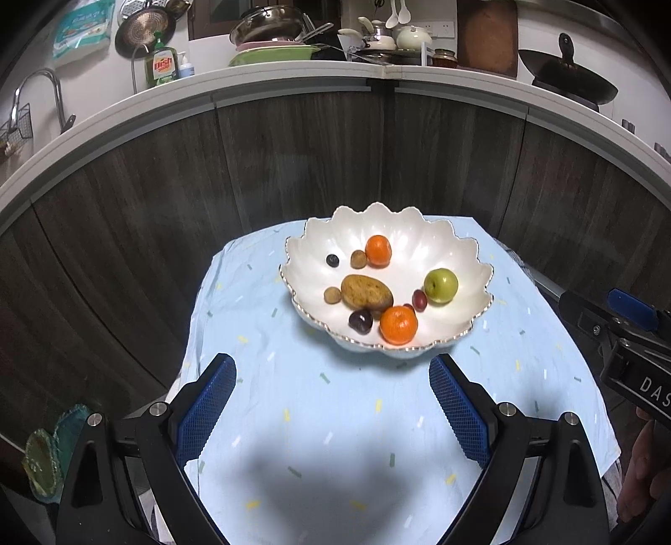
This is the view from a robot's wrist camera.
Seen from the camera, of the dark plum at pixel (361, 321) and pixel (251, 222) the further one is pixel (251, 222).
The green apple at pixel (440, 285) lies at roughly 31 cm from the camera.
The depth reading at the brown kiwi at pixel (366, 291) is 31 cm.
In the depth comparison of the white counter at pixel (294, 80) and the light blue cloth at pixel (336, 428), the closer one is the light blue cloth.
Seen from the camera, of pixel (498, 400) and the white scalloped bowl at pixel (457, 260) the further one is the white scalloped bowl at pixel (457, 260).
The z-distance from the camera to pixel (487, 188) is 47 cm.
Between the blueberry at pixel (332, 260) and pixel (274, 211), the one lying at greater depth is pixel (274, 211).
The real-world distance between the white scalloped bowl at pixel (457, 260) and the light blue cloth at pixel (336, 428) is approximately 29 cm.
